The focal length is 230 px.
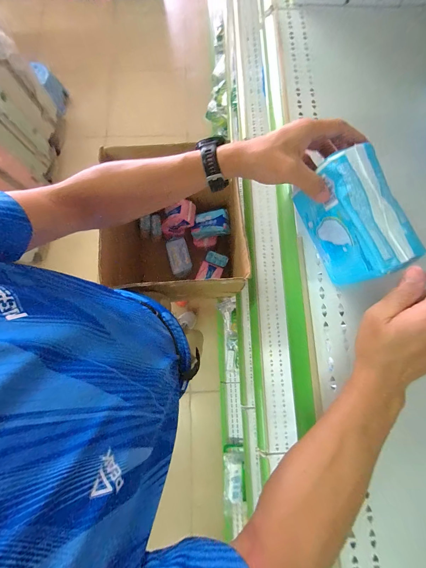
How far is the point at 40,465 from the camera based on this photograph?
0.164 metres

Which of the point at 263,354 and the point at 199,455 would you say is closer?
the point at 263,354

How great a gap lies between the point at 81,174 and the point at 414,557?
683 millimetres

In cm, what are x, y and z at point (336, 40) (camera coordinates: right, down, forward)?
(25.7, -50.6, 47.0)

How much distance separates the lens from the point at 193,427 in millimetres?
1230

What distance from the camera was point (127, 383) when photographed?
273 mm

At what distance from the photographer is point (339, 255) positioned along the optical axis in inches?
11.75

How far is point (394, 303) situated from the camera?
0.813ft

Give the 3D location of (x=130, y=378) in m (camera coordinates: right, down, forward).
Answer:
(-0.100, 0.113, 0.284)

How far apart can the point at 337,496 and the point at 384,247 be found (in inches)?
10.35

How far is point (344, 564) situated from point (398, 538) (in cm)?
14.1

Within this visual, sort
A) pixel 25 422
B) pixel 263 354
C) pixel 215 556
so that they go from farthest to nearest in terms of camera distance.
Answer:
1. pixel 263 354
2. pixel 215 556
3. pixel 25 422

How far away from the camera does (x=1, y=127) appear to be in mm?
1150

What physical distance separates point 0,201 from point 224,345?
115.3 centimetres

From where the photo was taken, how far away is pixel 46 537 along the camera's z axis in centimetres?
15.0

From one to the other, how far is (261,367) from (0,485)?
0.555 m

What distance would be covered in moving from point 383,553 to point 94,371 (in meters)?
0.459

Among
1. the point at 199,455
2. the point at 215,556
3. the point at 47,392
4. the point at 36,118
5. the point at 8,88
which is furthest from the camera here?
the point at 36,118

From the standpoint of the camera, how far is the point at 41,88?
1420 millimetres

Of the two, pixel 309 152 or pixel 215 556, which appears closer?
pixel 215 556

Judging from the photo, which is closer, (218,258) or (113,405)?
(113,405)

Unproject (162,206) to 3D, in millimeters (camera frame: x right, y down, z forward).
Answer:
(-75, -116, 342)

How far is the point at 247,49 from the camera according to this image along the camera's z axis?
3.443ft
